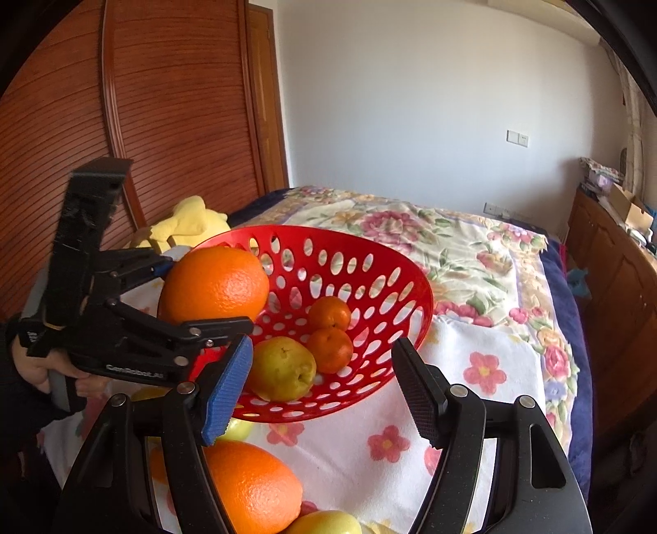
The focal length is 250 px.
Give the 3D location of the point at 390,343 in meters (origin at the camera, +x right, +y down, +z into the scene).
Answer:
(0.060, 0.062, 0.206)

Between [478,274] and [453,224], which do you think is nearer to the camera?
[478,274]

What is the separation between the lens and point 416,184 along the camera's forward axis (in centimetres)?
181.8

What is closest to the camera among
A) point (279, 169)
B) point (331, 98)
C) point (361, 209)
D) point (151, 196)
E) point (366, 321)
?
point (366, 321)

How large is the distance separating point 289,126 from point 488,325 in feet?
7.237

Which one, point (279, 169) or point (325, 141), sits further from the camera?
point (279, 169)

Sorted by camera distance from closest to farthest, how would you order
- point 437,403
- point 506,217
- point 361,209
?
point 437,403
point 361,209
point 506,217

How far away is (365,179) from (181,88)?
1623 mm

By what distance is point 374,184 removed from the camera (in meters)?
2.005

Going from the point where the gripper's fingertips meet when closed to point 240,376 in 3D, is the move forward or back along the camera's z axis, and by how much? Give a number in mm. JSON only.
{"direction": "back", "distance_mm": 36}

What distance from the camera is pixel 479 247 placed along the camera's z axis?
2.900ft

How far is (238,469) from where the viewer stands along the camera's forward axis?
11.0cm

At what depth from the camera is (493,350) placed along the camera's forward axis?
237mm

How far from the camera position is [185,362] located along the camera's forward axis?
0.114m

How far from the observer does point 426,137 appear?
156.1cm

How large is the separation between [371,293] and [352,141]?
6.371 ft

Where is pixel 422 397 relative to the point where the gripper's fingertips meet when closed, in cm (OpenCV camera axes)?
(3.4, 0.7, -5.5)

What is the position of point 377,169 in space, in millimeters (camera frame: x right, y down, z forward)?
(463, -837, 1912)

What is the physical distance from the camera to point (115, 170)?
7.9 cm

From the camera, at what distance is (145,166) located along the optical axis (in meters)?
0.692

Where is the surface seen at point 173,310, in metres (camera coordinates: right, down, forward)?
(-0.100, 0.026, 0.149)

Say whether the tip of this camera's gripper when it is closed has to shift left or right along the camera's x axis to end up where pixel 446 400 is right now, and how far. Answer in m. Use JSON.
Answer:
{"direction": "right", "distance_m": 0.039}

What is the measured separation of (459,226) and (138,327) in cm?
117.1

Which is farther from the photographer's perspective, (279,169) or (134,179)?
(279,169)

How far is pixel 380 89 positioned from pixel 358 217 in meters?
1.206

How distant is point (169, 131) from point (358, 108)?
1482mm

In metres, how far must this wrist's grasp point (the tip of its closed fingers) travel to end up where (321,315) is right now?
0.131
